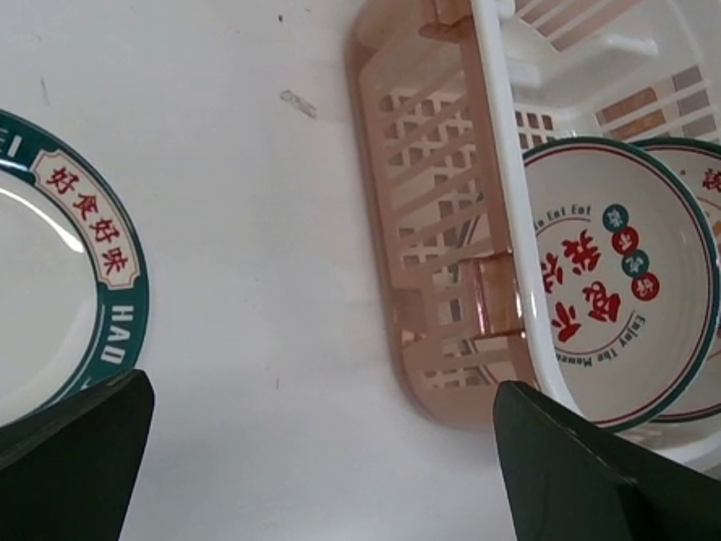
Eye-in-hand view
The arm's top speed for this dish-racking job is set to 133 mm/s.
Input: Taking the point at column 504, row 104 as the reference, how far behind it is the point at column 384, row 85 in depth, in m?
Output: 0.109 m
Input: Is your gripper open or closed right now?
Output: Your gripper is open, with its two fingers well apart.
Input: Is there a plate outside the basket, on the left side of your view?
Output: Yes, a plate lies on the table at the left.
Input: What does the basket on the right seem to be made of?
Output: It seems to be made of plastic.
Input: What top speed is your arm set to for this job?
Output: 133 mm/s
